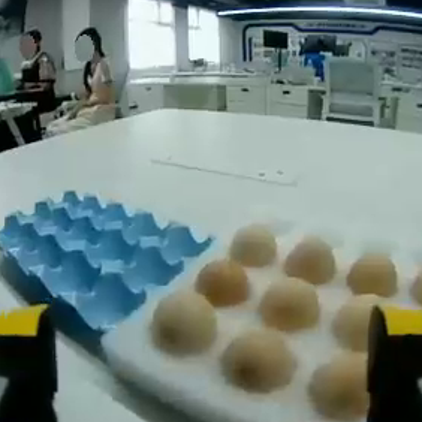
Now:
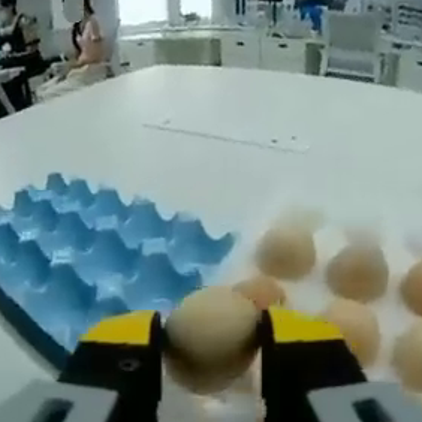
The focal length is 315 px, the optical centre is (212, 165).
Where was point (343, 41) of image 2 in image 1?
[343, 85]
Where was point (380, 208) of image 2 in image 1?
[348, 225]
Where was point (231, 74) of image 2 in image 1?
[234, 118]
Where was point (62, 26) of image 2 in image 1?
[73, 66]
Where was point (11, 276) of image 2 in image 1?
[30, 259]
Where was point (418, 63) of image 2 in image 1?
[417, 105]
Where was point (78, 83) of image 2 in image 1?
[87, 121]
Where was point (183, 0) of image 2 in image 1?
[191, 46]
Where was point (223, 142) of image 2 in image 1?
[217, 175]
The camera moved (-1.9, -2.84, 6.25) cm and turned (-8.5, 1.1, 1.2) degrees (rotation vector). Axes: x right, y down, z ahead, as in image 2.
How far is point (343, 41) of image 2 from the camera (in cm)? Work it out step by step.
In image 1: (343, 85)
Lens distortion: too large to triangulate
Estimated depth ≈ 216.0 cm
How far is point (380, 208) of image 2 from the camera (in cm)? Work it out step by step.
In image 1: (348, 225)
Lens distortion: too large to triangulate
Estimated depth ≈ 29.3 cm
